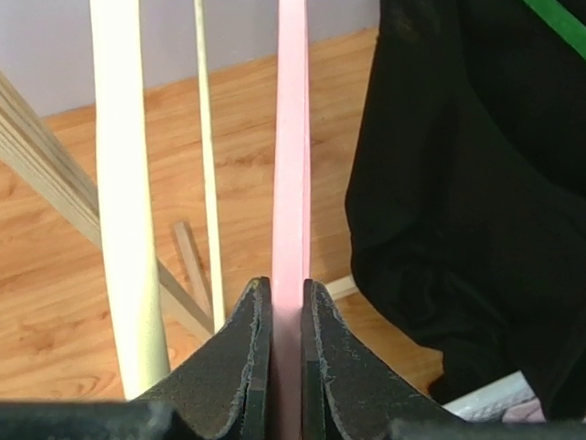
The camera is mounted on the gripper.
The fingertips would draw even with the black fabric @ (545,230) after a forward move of 0.155 metres.
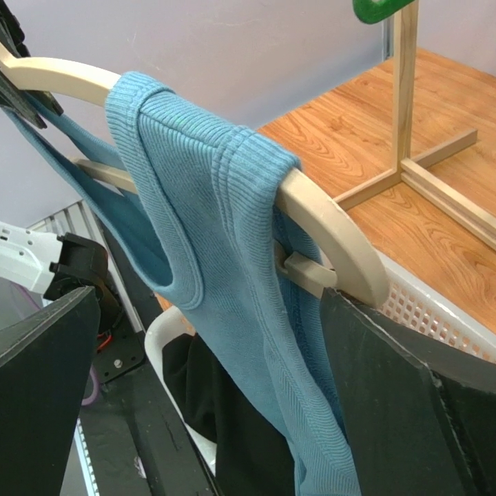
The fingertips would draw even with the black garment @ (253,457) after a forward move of 0.014 metres.
